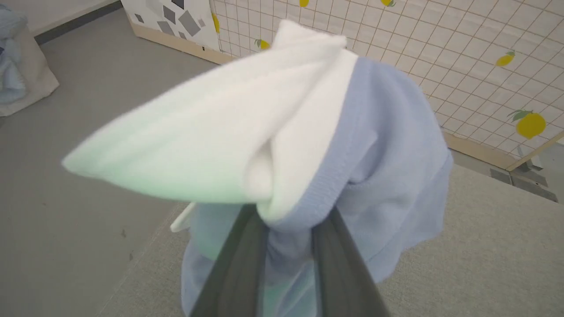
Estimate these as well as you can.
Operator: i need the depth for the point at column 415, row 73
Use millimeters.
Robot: Its depth is about 669 millimeters.
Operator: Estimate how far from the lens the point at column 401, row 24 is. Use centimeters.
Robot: I'd say 59.4 centimeters.
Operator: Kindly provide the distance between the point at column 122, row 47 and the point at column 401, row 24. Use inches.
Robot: It's about 50.2 inches.
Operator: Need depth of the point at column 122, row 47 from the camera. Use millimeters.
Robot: About 1081 millimeters from the camera.
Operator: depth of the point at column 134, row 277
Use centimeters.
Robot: Around 21.9 centimeters.
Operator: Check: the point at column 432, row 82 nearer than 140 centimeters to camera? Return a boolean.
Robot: True
